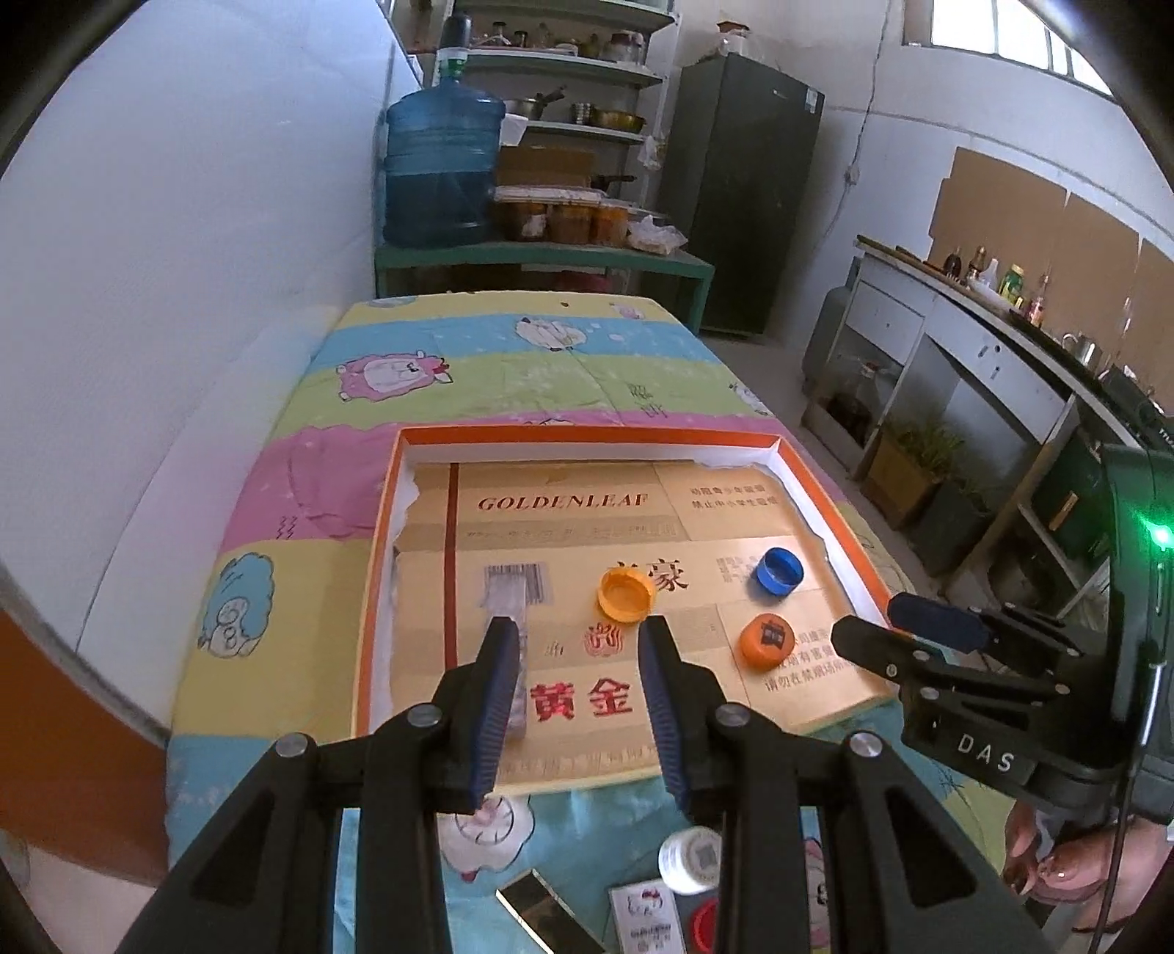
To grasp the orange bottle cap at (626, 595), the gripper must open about 1.2 in.
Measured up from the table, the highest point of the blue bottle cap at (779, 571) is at 0.6 in.
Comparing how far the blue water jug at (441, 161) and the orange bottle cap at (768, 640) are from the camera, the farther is the blue water jug.
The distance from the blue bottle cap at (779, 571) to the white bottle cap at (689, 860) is 7.4 in.
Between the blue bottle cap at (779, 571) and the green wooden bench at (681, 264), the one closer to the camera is the blue bottle cap.
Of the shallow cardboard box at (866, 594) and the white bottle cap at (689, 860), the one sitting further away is the shallow cardboard box.
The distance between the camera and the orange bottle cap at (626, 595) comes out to 9.4 in.
